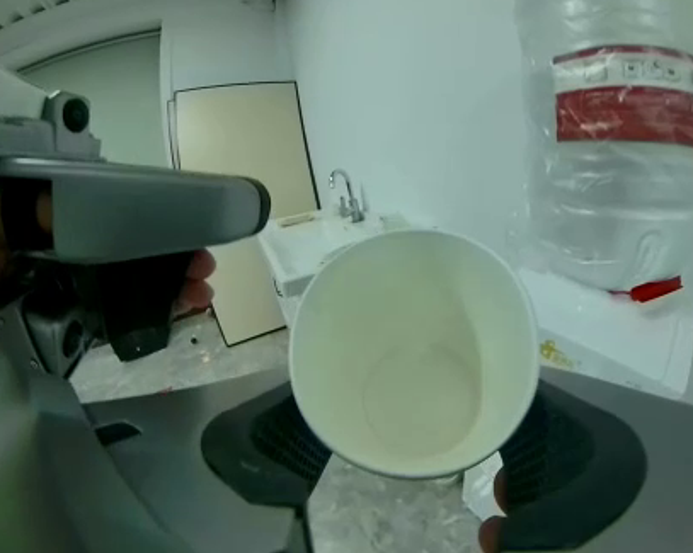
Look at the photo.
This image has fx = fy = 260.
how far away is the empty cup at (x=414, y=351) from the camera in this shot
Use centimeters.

Its depth is about 8.9 cm.

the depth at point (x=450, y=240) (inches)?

The depth is 3.1 in.

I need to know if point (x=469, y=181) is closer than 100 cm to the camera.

yes

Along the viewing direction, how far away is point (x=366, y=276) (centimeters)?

Approximately 8.6 cm.

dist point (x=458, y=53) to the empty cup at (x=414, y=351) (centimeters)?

Just about 71.0 cm.

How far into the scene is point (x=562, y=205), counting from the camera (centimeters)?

The depth is 21.2 cm.

